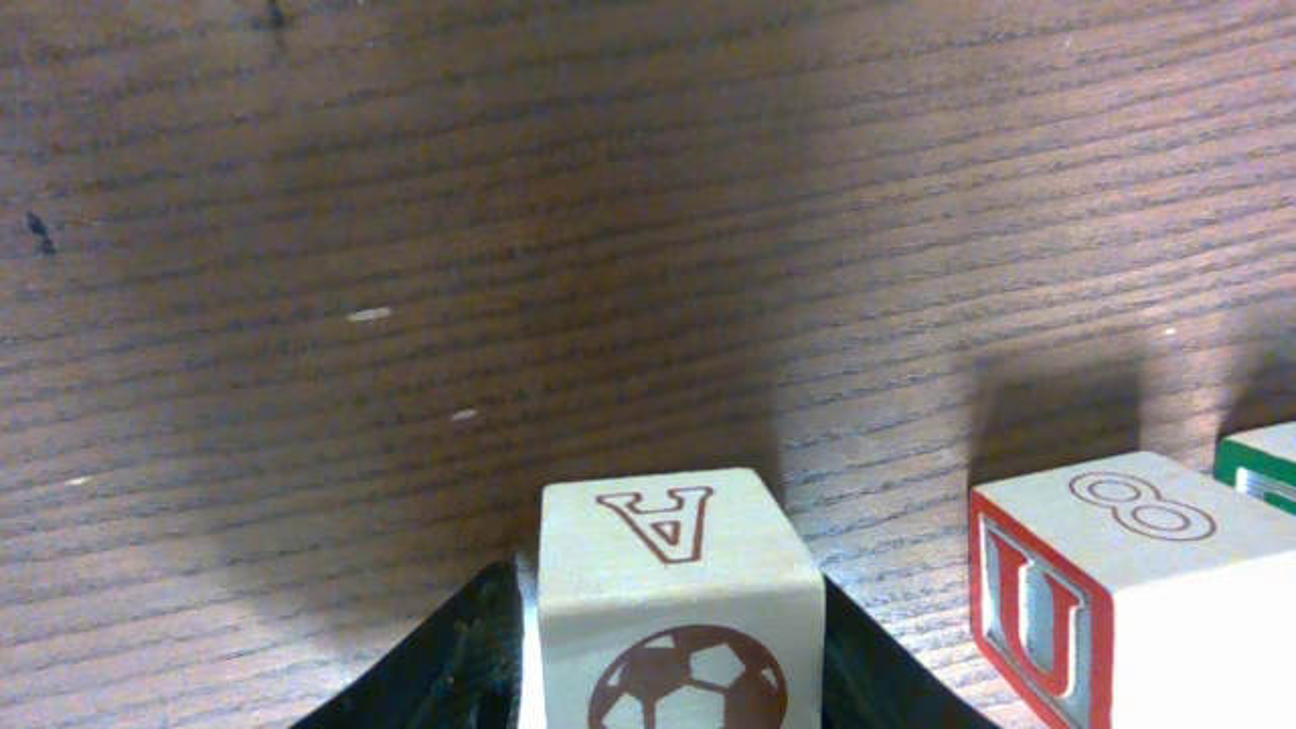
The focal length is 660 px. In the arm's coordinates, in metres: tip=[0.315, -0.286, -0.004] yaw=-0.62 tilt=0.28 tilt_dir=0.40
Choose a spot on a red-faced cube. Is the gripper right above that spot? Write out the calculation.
Red-faced cube: at (1130, 559)
Spot straight below the gripper: (647, 598)
Error right in the image ≈ 0.057 m
Error up in the image ≈ 0.013 m
Image right, in the arm's axes = (cos(yaw), sin(yaw)) = (cos(-0.62), sin(-0.62)) = (0.814, -0.581)
Image up, in the arm's axes = (-sin(yaw), cos(yaw)) = (0.581, 0.814)
Move = error right × image right + error up × image up = 0.057 × (0.814, -0.581) + 0.013 × (0.581, 0.814) = (0.054, -0.023) m
New position = tip + move = (0.315, -0.286) + (0.054, -0.023) = (0.369, -0.309) m
Length of the move = √(0.054² + (-0.023)²) = 0.059 m
Lined up (within 0.02 m)? 0.059 ≥ 0.02, so no
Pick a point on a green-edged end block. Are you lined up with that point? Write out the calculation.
Green-edged end block: at (1258, 452)
Spot straight below the gripper: (647, 598)
Error right in the image ≈ 0.095 m
Error up in the image ≈ 0.020 m
Image right, in the arm's axes = (cos(yaw), sin(yaw)) = (cos(-0.62), sin(-0.62)) = (0.814, -0.581)
Image up, in the arm's axes = (-sin(yaw), cos(yaw)) = (0.581, 0.814)
Move = error right × image right + error up × image up = 0.095 × (0.814, -0.581) + 0.020 × (0.581, 0.814) = (0.089, -0.039) m
New position = tip + move = (0.315, -0.286) + (0.089, -0.039) = (0.404, -0.325) m
Length of the move = √(0.089² + (-0.039)²) = 0.097 m
Lined up (within 0.02 m)? 0.097 ≥ 0.02, so no
